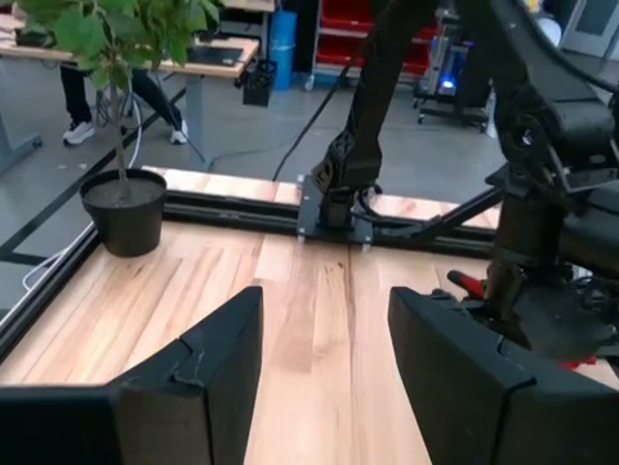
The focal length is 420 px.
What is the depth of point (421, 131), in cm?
370.6
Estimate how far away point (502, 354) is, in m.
0.068
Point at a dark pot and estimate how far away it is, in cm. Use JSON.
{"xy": [125, 218], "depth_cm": 57.7}
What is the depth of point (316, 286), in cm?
60.8
